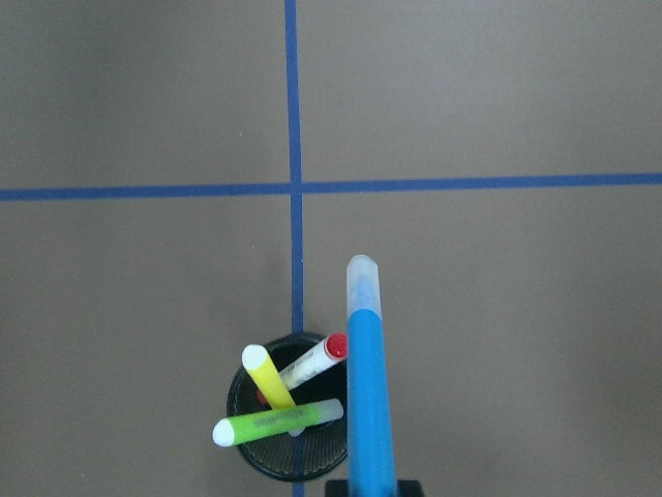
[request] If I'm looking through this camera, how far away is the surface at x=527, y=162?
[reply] roughly 40.1 cm
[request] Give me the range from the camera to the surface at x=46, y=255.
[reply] roughly 39.1 cm
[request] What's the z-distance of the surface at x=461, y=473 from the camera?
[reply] roughly 38.5 cm
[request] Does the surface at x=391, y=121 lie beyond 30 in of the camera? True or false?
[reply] false
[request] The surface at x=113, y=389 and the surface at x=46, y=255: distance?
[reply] roughly 12.3 cm
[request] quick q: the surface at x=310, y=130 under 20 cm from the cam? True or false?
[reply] false
